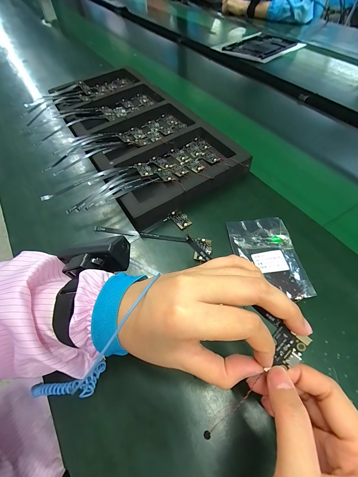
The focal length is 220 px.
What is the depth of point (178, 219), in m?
0.343
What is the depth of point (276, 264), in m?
0.293
